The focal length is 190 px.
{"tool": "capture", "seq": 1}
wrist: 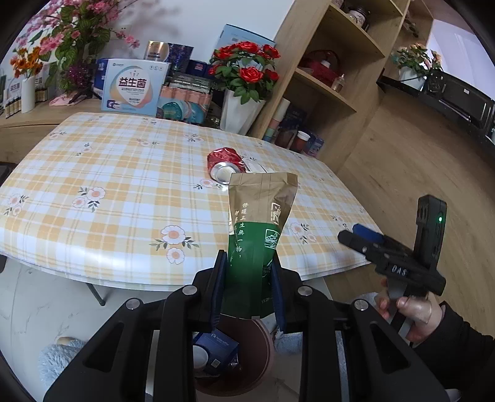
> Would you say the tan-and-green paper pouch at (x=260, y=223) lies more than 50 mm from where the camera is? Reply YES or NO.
YES
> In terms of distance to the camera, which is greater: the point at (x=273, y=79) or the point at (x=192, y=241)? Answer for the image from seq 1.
point at (x=273, y=79)
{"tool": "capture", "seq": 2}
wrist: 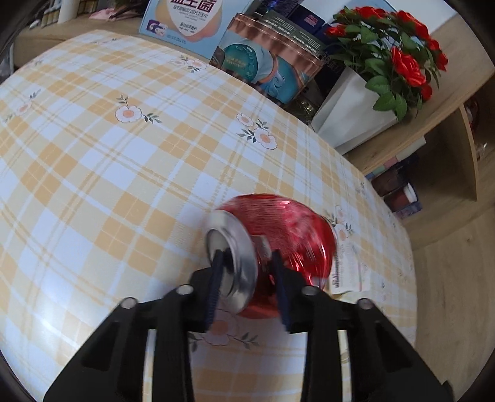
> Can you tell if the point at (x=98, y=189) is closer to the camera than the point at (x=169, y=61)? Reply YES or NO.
YES
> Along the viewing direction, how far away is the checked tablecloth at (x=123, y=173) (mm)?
134
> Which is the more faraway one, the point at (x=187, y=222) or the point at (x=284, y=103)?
point at (x=284, y=103)
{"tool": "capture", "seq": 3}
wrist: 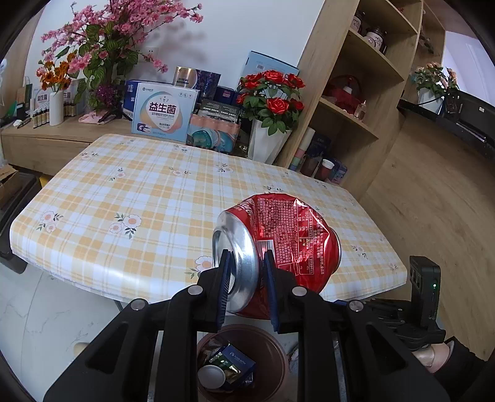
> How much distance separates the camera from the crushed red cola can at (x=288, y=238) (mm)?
139
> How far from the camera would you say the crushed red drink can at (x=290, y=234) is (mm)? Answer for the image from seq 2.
144
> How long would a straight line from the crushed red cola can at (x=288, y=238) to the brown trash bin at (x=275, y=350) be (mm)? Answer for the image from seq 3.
488
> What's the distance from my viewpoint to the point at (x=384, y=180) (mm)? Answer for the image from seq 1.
733
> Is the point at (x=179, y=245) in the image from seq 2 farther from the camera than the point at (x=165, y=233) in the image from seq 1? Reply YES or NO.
NO
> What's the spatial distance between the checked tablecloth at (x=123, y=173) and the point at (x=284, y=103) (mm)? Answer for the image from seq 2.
331
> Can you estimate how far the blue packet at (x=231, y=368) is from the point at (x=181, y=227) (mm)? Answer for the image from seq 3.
506
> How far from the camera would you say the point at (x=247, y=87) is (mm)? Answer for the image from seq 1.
612
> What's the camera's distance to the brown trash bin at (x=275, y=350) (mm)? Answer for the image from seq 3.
428
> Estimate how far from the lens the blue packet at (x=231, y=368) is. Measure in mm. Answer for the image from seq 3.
454
